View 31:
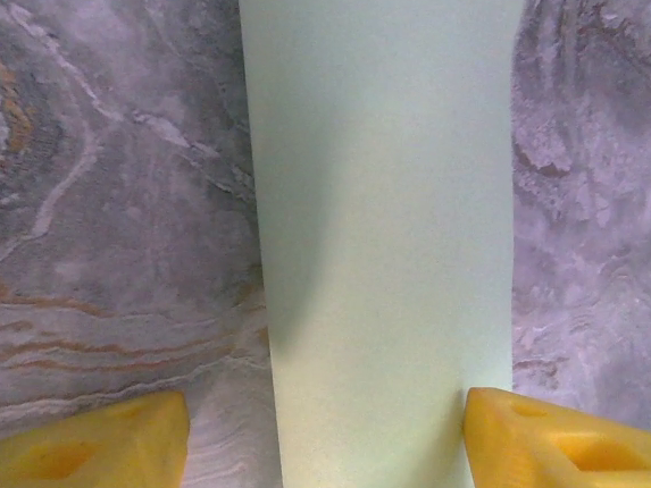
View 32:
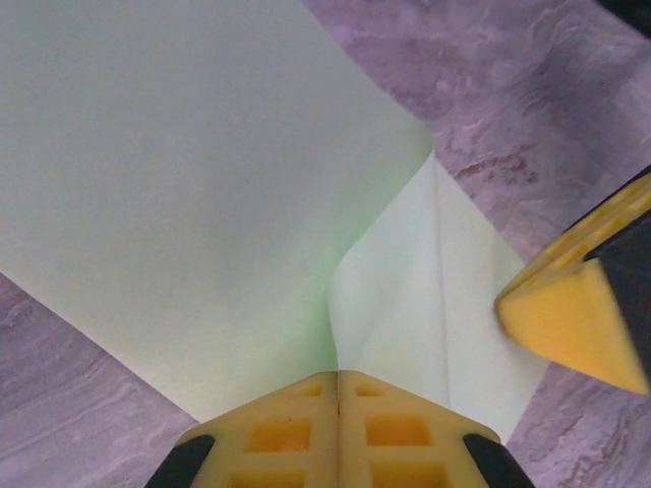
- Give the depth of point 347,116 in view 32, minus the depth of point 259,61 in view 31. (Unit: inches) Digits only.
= 1.1
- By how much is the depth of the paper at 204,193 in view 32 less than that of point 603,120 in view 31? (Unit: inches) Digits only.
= 3.3
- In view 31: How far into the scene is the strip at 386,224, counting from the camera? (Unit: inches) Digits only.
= 3.7
